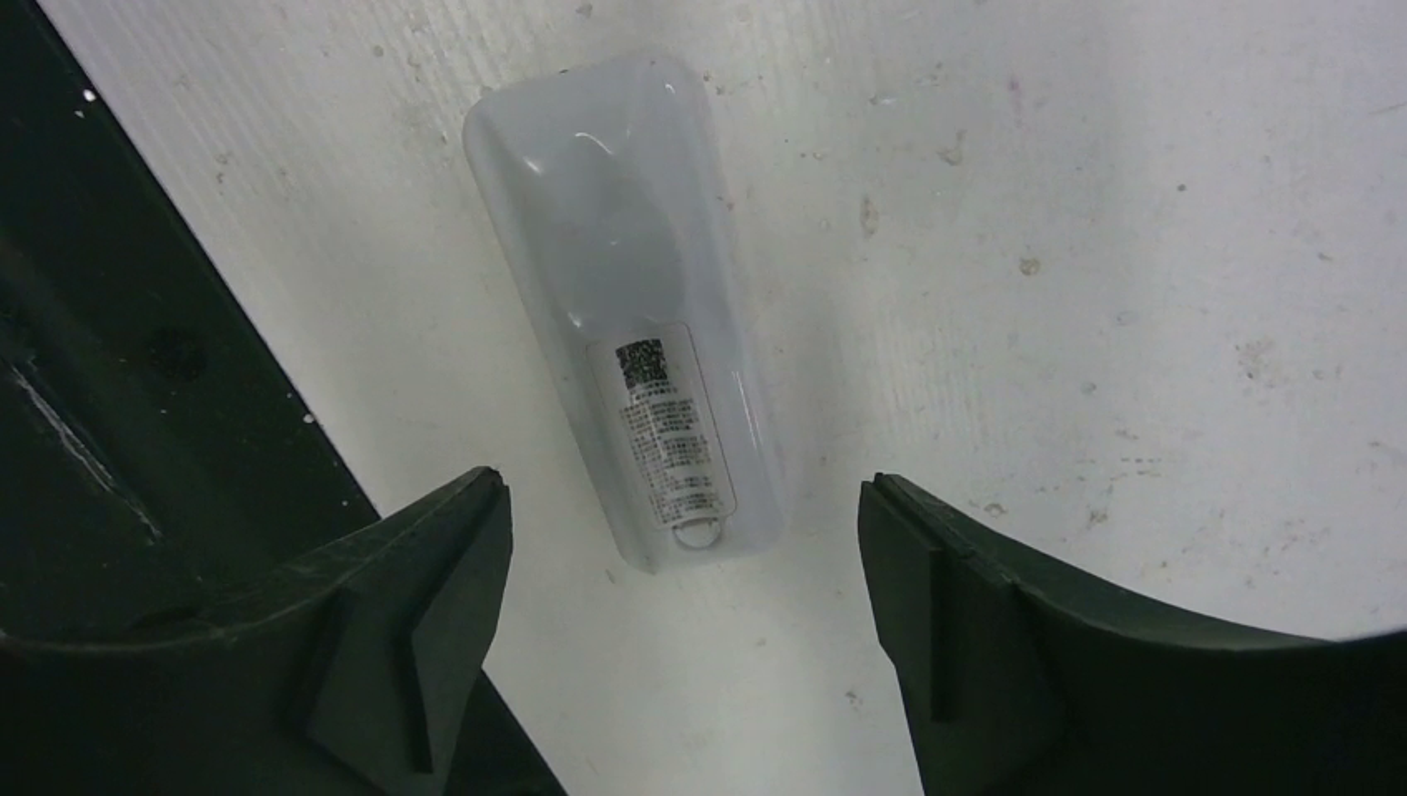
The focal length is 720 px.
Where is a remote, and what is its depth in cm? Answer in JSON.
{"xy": [624, 282], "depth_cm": 15.8}
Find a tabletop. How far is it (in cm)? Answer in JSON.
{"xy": [1077, 249], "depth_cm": 18.1}
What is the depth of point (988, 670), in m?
0.090
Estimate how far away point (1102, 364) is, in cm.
19.7
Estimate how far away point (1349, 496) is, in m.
0.222
